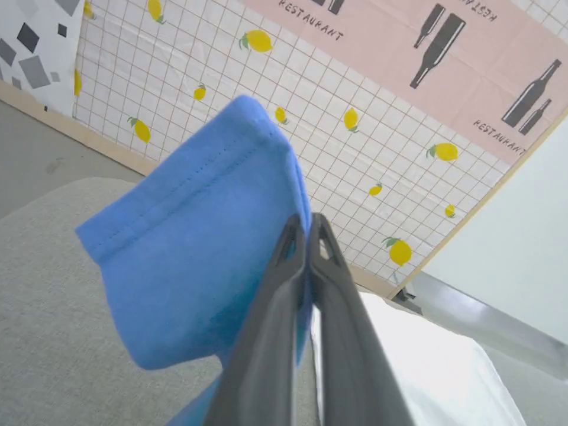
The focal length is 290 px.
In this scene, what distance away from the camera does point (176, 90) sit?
85.3 cm

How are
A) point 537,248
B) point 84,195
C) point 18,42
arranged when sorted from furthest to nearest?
point 537,248
point 18,42
point 84,195

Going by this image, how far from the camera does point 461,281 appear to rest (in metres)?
1.24

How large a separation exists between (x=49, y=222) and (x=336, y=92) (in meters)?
0.69

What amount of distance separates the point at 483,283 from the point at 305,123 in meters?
1.05

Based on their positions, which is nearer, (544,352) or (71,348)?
(71,348)

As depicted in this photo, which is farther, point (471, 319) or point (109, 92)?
point (471, 319)

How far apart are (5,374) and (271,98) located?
76.9cm

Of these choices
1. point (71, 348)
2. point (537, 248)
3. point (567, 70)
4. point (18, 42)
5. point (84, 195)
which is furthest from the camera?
point (537, 248)

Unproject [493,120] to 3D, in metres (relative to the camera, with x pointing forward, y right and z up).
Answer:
(0.746, 0.563, 0.248)

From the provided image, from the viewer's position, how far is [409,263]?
1.01 meters

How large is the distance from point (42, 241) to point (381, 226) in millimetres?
868

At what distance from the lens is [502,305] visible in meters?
1.26

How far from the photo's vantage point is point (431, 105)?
75.5 cm

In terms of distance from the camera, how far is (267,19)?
0.72m

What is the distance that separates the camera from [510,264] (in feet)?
3.78

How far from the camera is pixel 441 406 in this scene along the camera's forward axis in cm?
34.6

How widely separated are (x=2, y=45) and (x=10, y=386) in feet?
3.79

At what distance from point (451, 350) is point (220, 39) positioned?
33.95 inches

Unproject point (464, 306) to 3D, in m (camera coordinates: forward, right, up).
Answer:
(1.320, 0.836, -0.436)

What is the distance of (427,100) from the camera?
2.463 ft

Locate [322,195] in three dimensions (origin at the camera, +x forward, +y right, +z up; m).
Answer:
(0.940, 0.122, 0.057)

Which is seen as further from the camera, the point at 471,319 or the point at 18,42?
the point at 471,319
